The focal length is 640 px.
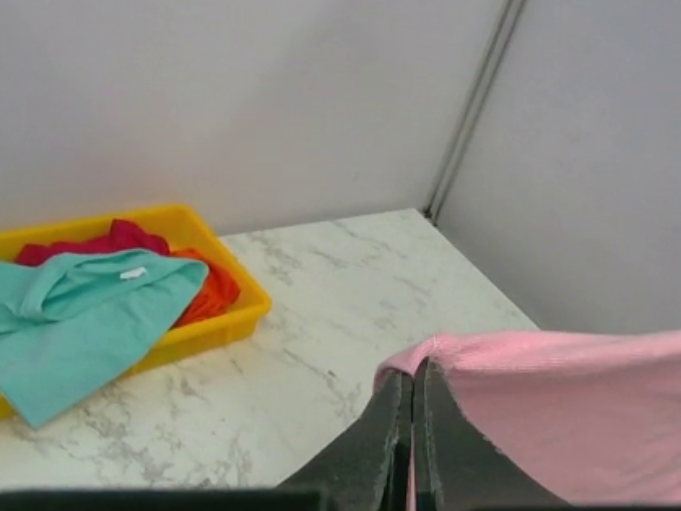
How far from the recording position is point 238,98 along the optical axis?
92.7 cm

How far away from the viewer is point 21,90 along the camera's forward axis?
770 millimetres

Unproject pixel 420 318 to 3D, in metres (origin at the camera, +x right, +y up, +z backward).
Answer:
(0.128, -0.100, -1.009)

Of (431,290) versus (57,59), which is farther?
(431,290)

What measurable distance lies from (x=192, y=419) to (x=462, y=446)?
0.714 m

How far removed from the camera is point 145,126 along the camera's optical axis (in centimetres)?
87.8

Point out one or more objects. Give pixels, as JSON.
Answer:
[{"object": "pink cloth", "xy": [672, 407]}]

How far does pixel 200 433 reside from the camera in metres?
0.743

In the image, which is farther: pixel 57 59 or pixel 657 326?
pixel 657 326

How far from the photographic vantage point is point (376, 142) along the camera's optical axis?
44.39 inches

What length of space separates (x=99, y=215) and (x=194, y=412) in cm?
32.7

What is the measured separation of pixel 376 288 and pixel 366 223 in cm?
18.8

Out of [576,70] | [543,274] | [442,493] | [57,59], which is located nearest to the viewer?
[442,493]

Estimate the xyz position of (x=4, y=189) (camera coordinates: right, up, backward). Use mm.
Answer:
(-405, 78, -830)

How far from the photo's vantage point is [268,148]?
1.008m

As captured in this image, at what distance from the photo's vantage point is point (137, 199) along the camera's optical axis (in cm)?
94.1

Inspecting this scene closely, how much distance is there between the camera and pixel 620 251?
995 mm

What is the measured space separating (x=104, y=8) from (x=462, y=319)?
65.6 cm
